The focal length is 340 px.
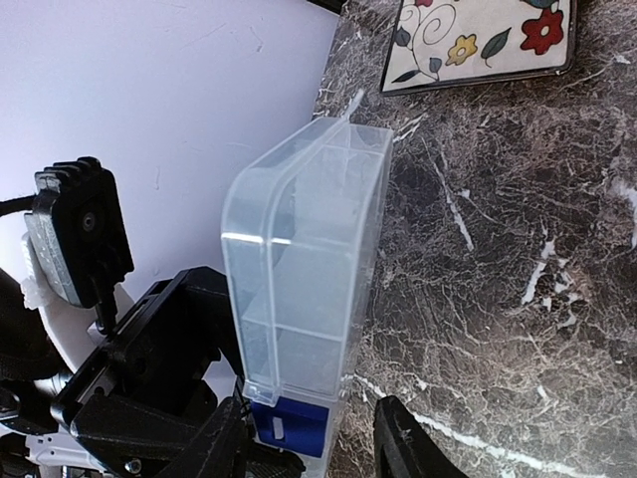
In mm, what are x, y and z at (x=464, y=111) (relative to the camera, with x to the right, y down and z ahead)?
(120, -100, 233)

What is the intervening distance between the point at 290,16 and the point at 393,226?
1.584ft

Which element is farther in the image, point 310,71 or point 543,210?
point 310,71

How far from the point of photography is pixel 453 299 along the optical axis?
21.5 centimetres

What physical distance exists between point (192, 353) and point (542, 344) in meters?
0.19

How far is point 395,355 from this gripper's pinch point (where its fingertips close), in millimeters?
178

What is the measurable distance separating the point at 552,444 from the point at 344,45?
53.9cm

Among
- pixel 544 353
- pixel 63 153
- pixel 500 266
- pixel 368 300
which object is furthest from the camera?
pixel 63 153

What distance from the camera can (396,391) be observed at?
242 mm

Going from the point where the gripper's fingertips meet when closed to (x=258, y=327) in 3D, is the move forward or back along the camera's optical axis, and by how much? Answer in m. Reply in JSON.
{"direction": "back", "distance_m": 0.031}

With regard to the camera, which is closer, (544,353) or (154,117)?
(544,353)

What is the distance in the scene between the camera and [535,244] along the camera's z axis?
16.5 cm

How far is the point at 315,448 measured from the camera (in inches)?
3.23

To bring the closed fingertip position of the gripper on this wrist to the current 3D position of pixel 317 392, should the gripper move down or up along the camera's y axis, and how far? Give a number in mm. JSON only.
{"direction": "up", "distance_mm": 18}

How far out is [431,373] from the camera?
8.51 inches

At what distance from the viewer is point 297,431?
79mm

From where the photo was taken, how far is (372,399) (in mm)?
264

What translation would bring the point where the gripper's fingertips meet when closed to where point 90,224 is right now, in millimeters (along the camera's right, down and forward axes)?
(-82, -58, 15)

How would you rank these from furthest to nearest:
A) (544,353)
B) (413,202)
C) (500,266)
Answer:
(413,202) → (500,266) → (544,353)

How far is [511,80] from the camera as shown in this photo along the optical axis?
0.630ft

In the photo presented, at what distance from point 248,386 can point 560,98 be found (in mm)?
221

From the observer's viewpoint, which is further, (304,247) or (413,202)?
(413,202)

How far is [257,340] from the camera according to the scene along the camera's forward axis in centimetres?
6.5

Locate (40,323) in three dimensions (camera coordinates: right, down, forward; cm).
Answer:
(-15.6, 4.8, 15.1)

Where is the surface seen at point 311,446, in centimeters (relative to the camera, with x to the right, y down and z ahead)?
(0.0, 5.7, 8.2)

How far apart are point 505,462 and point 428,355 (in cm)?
9.6

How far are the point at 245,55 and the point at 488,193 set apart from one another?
19.13 inches
